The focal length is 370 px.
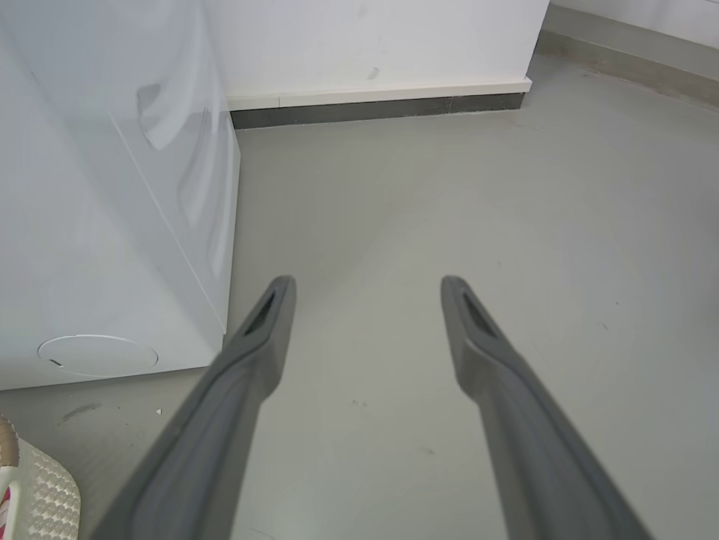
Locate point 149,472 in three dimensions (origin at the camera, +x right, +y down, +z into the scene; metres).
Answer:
(-0.034, 0.033, 0.060)

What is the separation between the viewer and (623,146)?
2.713 ft

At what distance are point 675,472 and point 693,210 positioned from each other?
53.5 centimetres

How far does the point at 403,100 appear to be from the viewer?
33.72 inches

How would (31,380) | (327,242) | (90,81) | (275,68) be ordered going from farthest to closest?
(275,68) > (327,242) > (31,380) > (90,81)

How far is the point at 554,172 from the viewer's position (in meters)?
0.761

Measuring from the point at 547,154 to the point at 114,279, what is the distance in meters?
0.831

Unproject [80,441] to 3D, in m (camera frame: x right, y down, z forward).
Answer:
(-0.330, 0.203, 0.432)

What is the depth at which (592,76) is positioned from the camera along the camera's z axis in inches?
41.05

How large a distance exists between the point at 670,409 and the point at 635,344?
0.093 meters

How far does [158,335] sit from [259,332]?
35.6cm

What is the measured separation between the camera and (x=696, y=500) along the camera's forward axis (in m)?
0.397

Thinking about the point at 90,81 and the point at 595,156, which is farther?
the point at 595,156

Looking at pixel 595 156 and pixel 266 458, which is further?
pixel 595 156

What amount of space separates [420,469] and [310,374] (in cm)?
17.5

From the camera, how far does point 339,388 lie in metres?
0.478

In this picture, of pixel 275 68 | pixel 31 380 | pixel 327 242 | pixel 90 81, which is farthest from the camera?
pixel 275 68

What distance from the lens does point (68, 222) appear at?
25.5 centimetres

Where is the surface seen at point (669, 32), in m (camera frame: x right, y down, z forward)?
(0.999, -0.765, 1.130)

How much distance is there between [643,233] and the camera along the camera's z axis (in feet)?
2.157

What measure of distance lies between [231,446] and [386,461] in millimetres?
405

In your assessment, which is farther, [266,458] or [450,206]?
[450,206]

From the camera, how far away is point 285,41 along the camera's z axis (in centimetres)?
73.5
